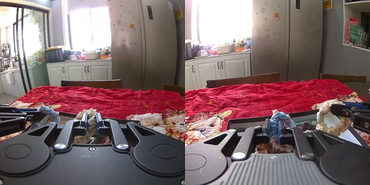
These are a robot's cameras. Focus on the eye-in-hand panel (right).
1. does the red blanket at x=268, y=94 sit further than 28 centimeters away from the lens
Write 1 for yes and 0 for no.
1
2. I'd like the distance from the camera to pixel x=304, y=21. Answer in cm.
122.4
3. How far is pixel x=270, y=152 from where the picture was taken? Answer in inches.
8.9
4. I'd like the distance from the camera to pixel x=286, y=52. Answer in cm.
136.1
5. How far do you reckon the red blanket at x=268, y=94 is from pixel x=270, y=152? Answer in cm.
28.7
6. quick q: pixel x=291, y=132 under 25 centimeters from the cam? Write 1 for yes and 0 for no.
1
